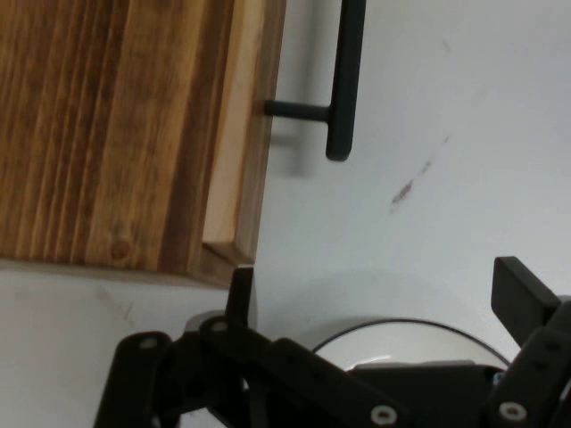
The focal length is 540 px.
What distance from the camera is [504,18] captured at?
40.1 cm

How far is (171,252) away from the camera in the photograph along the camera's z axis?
0.240 m

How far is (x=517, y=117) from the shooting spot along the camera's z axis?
38.6 cm

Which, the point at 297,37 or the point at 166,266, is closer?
the point at 166,266

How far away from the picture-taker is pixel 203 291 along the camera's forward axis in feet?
1.211

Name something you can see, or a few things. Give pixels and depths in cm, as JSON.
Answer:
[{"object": "handle", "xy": [345, 80], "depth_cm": 32.3}]

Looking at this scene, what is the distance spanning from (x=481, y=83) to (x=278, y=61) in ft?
0.481

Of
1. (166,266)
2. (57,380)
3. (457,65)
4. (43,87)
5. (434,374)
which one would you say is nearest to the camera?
(434,374)

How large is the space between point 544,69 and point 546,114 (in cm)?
3.5

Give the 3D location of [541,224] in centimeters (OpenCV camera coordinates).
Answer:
(17.3, 0.7, 37.0)

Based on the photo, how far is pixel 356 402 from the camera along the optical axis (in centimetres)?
9.7

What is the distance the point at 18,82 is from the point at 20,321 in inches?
7.15

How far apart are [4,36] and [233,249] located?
15.2cm

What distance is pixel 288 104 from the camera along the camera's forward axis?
327 mm

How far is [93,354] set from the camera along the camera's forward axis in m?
0.363

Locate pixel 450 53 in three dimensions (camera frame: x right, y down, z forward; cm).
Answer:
(12.0, -11.7, 39.7)

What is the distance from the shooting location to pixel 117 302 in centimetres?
36.9

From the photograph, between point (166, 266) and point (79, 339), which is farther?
point (79, 339)
